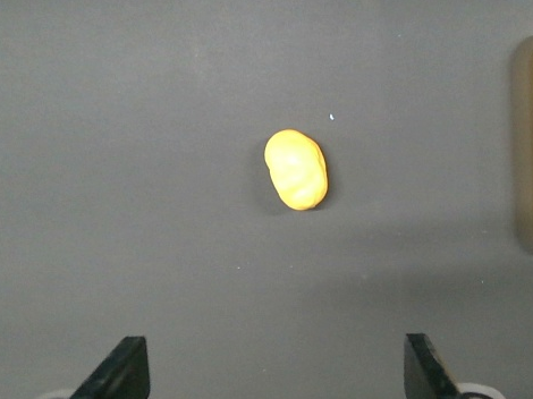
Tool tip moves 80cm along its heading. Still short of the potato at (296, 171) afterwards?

no

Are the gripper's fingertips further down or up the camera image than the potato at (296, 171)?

down

